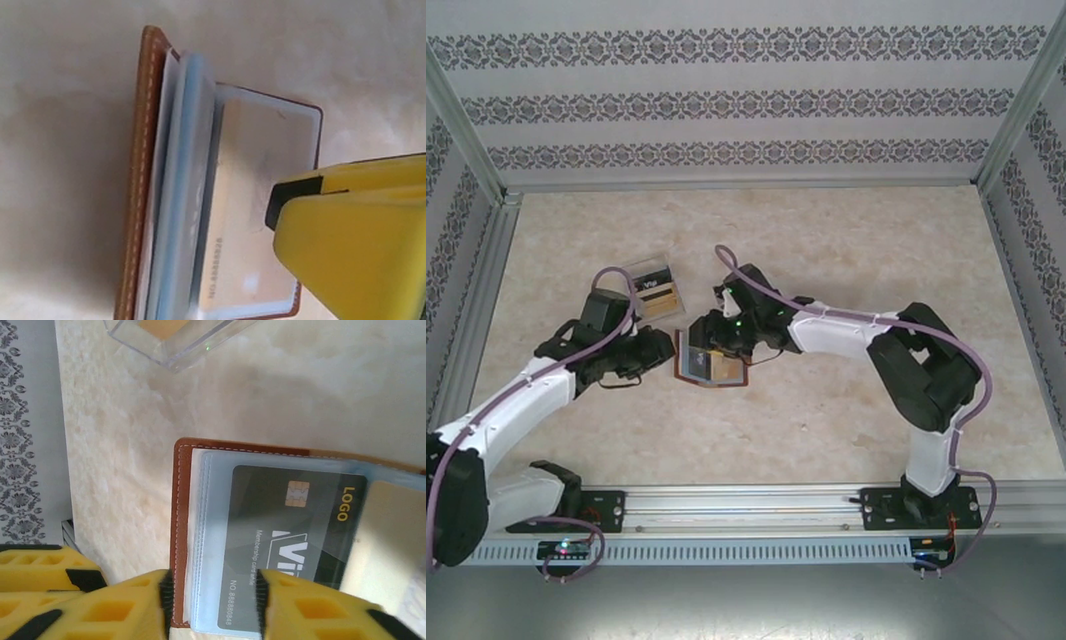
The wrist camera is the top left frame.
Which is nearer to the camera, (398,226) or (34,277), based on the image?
(398,226)

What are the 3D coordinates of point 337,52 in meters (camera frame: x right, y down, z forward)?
(0.063, -0.054, 0.257)

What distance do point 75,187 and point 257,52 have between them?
10.0 cm

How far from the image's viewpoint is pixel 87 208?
17.3cm

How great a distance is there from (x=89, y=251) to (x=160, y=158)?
0.07 metres

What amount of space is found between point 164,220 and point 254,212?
86 millimetres

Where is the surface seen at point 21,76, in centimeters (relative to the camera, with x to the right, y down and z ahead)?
(-6.0, -2.6, 15.4)

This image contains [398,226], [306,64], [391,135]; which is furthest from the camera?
[391,135]

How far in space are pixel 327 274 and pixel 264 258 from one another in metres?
0.10

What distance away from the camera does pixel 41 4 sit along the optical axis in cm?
15.6

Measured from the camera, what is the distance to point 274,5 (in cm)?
22.4

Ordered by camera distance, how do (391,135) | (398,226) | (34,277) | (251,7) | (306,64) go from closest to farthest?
(398,226) → (34,277) → (251,7) → (306,64) → (391,135)

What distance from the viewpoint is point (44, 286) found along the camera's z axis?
0.17m

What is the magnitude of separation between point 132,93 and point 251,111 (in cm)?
4.9

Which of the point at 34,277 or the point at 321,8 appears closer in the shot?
the point at 34,277

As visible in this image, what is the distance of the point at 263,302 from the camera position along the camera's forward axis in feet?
0.72

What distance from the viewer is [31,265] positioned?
0.16 metres

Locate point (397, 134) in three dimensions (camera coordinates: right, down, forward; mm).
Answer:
(109, -15, 301)

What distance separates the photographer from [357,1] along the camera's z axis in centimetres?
26.3

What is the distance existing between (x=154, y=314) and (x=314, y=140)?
12.7 centimetres

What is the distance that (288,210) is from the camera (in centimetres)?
12.4

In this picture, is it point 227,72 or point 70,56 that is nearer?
point 70,56

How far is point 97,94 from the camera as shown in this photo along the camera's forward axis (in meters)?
0.17
